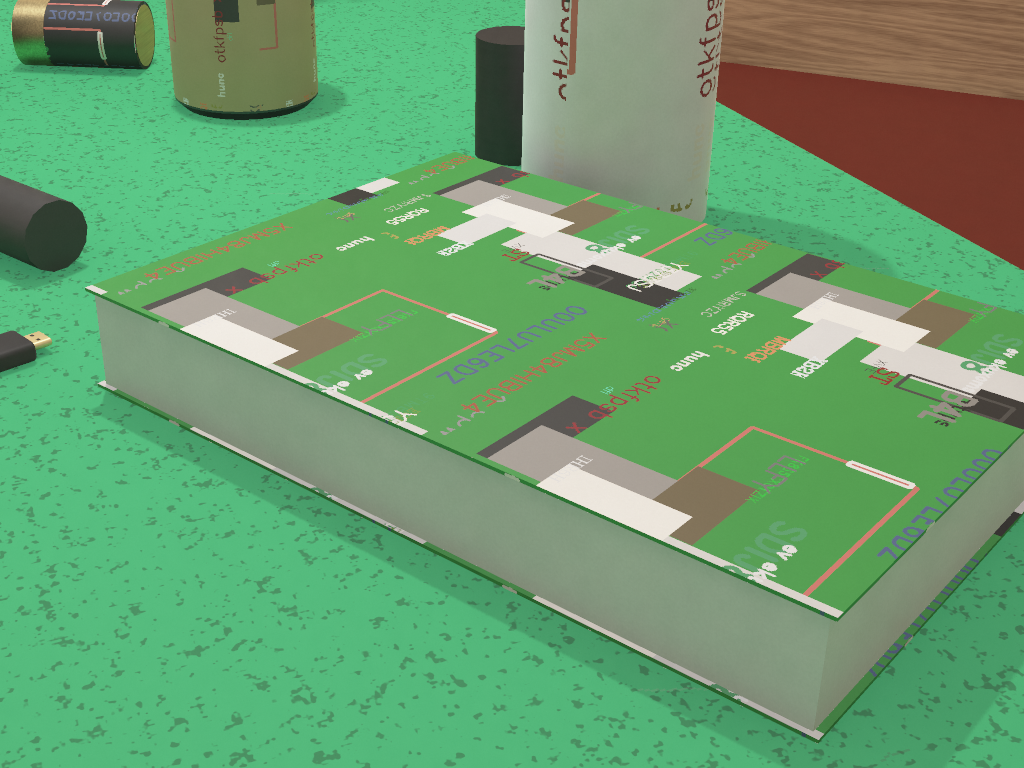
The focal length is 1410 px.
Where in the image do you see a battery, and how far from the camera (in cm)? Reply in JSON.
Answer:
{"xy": [84, 33], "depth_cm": 68.5}

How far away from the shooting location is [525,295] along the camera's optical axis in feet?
1.30

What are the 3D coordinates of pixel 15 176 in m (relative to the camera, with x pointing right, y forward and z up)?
(-0.199, 0.565, 0.083)

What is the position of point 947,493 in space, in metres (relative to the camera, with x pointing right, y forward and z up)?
(0.095, 0.309, -0.024)

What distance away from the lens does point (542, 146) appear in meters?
0.50

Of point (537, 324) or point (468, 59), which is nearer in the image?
point (537, 324)

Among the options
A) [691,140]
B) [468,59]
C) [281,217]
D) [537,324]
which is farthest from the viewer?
[468,59]

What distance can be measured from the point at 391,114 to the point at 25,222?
221 millimetres

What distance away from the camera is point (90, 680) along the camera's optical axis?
0.971ft

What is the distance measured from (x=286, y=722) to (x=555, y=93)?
268 millimetres

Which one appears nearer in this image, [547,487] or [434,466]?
[547,487]

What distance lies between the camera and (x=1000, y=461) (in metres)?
0.33

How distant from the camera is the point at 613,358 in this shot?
36.3cm

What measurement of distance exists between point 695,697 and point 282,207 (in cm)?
30.6

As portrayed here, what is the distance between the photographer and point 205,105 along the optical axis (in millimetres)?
631

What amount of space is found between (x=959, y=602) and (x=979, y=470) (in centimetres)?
3.2

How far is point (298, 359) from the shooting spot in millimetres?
359

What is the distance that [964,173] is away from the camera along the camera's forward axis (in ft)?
9.55
